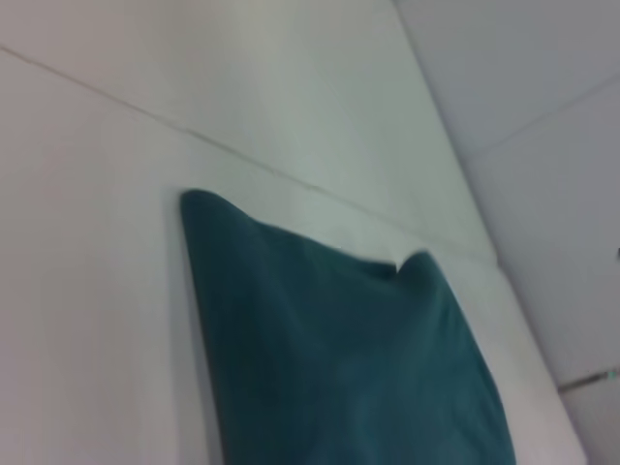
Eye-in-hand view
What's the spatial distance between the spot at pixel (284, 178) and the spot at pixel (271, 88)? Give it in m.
0.107 metres
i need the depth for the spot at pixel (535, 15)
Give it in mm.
912 millimetres
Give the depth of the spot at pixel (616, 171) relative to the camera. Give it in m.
0.807 metres
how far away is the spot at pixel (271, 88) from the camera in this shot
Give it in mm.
542 millimetres
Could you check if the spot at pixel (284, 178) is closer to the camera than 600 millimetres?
yes
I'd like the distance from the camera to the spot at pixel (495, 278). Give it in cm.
82.0 centimetres
